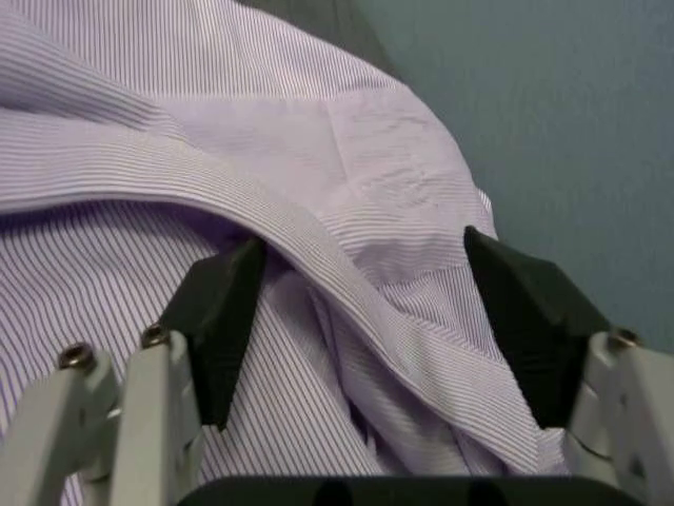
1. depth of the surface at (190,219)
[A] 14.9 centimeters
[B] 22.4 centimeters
A
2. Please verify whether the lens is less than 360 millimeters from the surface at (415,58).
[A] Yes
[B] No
B
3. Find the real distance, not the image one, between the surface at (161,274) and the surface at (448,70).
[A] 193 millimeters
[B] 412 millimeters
B
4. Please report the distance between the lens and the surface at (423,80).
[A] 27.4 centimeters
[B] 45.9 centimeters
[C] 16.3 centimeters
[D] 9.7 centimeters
B
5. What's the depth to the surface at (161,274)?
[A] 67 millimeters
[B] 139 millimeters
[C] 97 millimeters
B
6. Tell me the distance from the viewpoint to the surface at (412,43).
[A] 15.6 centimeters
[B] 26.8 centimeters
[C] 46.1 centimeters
C
